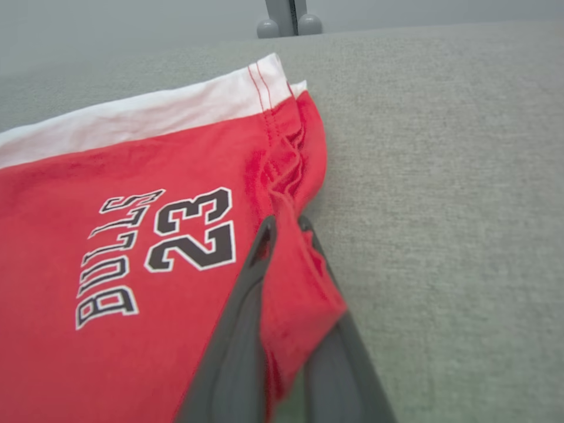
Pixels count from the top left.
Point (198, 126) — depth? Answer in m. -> 0.137 m
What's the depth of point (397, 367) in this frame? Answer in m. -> 0.090 m
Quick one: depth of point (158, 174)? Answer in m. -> 0.127 m
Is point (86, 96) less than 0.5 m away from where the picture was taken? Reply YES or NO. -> YES
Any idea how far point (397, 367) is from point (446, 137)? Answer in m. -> 0.105 m
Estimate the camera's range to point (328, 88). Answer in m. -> 0.168 m
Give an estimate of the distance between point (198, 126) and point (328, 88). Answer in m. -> 0.082 m
